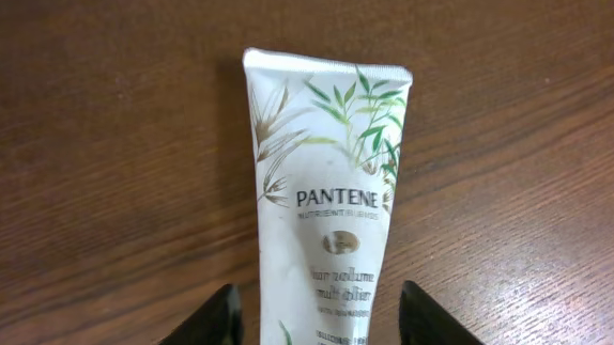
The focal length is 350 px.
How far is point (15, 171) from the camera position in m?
0.156

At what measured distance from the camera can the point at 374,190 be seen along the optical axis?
0.153 m

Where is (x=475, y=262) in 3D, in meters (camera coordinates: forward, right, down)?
(0.171, 0.086, 0.046)

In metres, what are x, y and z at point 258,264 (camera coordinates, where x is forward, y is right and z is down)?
(0.160, -0.022, 0.042)

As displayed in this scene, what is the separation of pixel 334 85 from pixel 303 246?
73 millimetres

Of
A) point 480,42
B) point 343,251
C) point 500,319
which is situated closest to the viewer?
point 343,251

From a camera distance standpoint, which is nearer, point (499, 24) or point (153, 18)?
point (153, 18)

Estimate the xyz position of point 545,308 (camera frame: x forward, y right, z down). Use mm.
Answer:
(171, 123, 70)

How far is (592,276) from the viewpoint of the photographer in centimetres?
17.7

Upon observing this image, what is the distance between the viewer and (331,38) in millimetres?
183

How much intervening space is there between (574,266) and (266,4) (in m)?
0.214

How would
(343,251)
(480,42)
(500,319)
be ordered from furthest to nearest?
(480,42)
(500,319)
(343,251)

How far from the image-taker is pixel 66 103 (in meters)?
0.163

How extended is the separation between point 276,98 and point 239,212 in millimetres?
55

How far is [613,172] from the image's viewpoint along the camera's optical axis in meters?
0.189

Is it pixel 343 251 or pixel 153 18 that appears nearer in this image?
pixel 343 251

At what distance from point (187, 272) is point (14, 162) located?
8.9 cm

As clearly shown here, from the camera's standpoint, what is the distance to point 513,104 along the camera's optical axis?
0.189 meters

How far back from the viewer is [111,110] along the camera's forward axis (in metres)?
0.165

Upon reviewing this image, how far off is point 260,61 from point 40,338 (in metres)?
0.149

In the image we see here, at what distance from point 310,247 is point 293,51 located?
0.099 m

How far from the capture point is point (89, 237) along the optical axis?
0.505 ft

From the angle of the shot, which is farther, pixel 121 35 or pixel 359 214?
pixel 121 35
